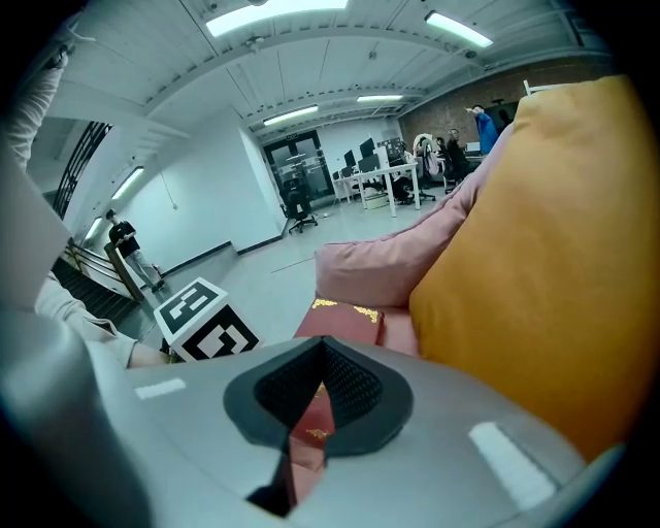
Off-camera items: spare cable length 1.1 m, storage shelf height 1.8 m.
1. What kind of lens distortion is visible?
Strong fisheye distortion, dark corners
2. Which one is deeper in the image, the point at (x=350, y=153) or the point at (x=471, y=292)?
The point at (x=350, y=153)
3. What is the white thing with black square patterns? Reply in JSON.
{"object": "cube with fiducial markers"}
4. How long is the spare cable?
The spare cable is 1.1 m long.
5. camera to the spot at (x=340, y=319) distance pls
0.33 metres
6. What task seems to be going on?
A gripper seems to be reaching for a dark red, gold-trimmed object on a pink seat.
